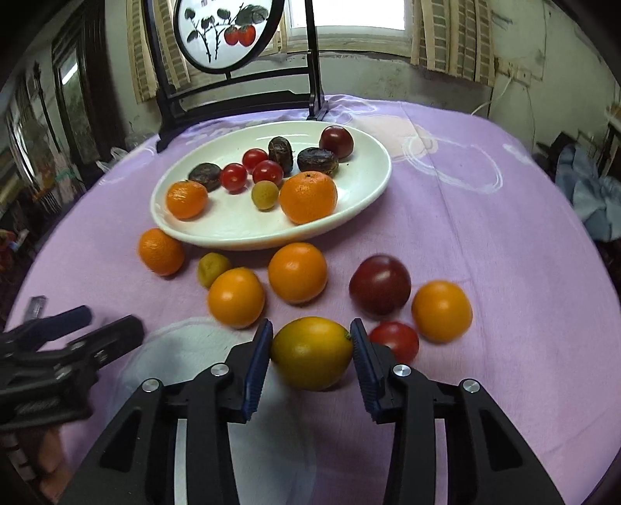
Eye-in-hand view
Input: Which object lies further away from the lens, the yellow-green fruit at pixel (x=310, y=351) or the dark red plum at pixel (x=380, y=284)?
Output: The dark red plum.
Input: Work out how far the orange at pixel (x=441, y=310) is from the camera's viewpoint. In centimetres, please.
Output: About 11.5 cm.
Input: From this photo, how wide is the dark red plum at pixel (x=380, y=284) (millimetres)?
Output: About 37 mm.
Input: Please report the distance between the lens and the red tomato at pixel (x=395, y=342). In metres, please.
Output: About 0.114 m.
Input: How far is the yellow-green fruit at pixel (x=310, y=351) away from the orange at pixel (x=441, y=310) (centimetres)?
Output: About 7.4 cm.
